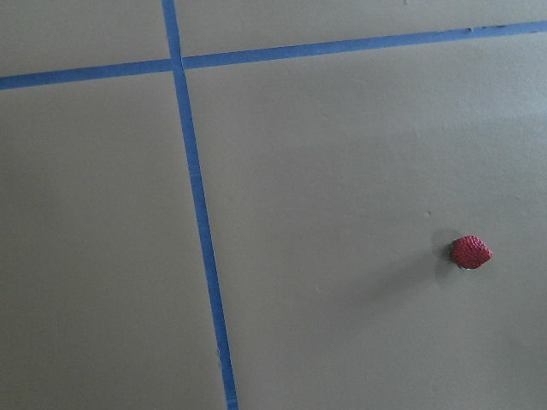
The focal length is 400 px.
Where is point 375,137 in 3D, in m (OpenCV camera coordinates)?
(0.090, -0.063, 0.354)

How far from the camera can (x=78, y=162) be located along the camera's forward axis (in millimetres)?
322

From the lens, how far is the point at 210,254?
1.121ft

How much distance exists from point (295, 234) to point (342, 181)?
0.206ft

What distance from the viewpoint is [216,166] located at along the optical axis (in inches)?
13.26

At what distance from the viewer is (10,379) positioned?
32.6cm

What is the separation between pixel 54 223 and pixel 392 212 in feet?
0.95

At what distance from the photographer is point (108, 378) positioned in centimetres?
33.7

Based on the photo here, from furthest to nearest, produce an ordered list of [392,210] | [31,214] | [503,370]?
[503,370] > [392,210] > [31,214]

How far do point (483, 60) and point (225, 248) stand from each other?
0.29 metres

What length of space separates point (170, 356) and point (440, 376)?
253 millimetres

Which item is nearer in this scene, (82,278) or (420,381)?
(82,278)

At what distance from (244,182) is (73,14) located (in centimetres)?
19.0

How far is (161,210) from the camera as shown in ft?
1.09

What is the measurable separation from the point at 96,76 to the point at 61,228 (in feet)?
0.41

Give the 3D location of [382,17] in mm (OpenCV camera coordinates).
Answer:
(95, -166, 347)

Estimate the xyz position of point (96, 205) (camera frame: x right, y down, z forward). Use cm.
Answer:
(-14.6, -0.2, 32.6)

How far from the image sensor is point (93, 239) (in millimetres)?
328

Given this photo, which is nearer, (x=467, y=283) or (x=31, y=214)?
(x=31, y=214)

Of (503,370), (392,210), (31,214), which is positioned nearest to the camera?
(31,214)

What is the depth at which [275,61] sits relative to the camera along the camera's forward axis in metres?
0.34

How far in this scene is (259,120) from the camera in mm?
339
